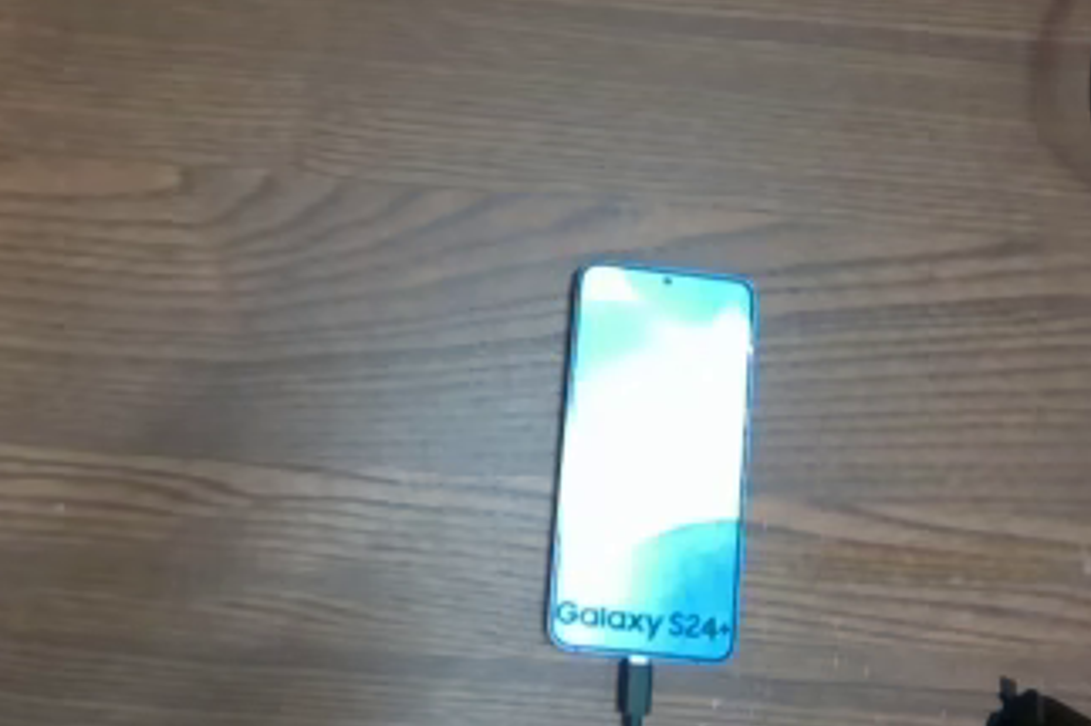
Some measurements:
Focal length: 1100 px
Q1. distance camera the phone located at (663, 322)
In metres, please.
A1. The depth of the phone located at (663, 322) is 0.454 metres.

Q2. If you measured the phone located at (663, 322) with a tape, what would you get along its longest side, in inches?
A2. The longest measurement of the phone located at (663, 322) is around 6.1 inches.

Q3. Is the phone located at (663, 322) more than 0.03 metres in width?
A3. Yes.

